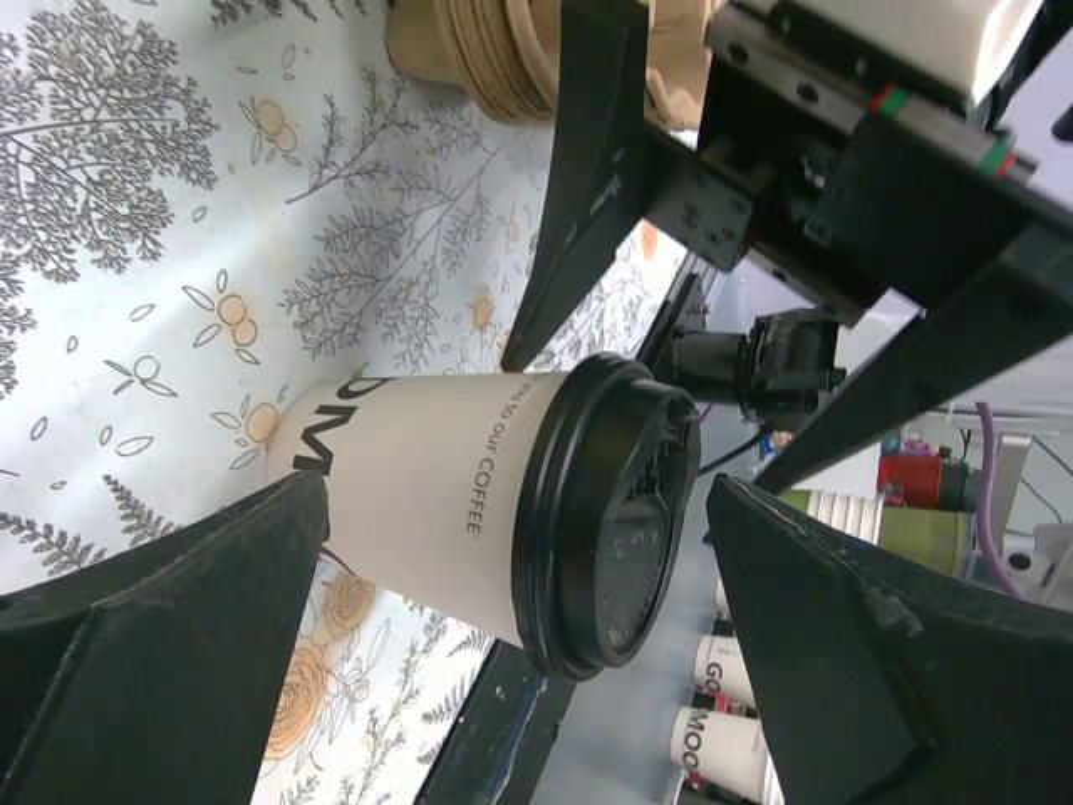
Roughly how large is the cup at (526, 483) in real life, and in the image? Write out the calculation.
Real size ~ 12.2 cm
Edges: (339, 384), (673, 562)
Size in the image = sqrt((673 - 339)**2 + (562 - 384)**2) = 378 px
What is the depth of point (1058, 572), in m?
0.812
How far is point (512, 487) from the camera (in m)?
0.158
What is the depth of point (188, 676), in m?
0.089
